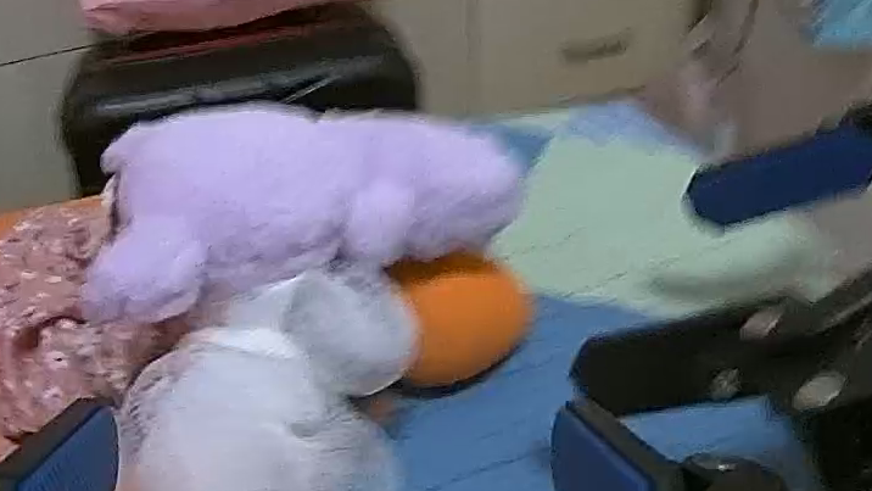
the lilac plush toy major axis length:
0.10 m
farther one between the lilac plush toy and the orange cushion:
the orange cushion
